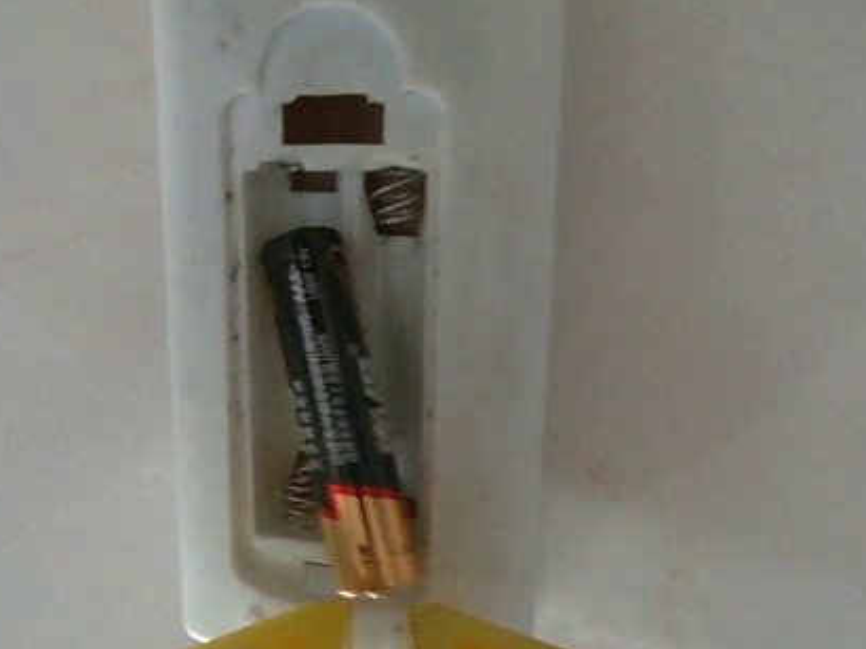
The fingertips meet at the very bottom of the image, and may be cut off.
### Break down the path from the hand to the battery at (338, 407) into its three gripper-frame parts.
left by 0.2in, up by 0.9in, forward by 0.6in

